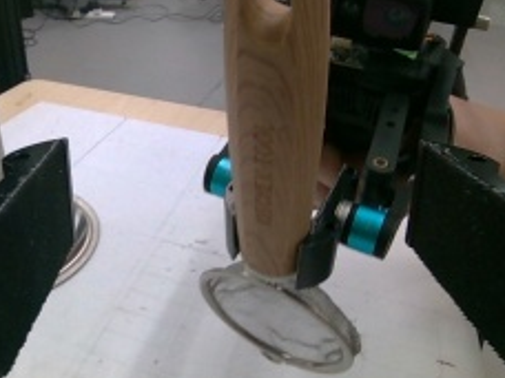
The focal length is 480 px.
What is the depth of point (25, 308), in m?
0.08
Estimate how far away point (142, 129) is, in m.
0.58
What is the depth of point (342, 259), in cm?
39.6
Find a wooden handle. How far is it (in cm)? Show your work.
Location: (275, 34)
Edges: (227, 78), (326, 78)
Size in the image = 326 - 227 = 99 px
Physical size ~ 2.3 cm
Depth = focal length * physical size / size in the image = 480 * 2.3 / 99 = 11.2 cm
